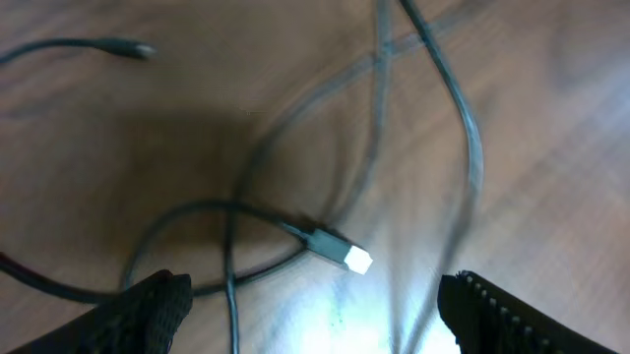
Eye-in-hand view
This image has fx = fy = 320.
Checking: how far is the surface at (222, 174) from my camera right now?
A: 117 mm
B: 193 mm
B: 193 mm
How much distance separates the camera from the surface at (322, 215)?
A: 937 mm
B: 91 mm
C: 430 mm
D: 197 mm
D: 197 mm
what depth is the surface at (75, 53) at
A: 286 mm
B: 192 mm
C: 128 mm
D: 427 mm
B: 192 mm
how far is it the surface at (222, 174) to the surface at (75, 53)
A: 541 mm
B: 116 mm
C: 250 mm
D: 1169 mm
B: 116 mm
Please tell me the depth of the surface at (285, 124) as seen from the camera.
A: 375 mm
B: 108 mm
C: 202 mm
C: 202 mm
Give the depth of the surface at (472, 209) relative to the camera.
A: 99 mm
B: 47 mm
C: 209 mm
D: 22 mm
C: 209 mm
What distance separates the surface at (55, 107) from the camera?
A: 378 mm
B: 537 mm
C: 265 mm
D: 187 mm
D: 187 mm
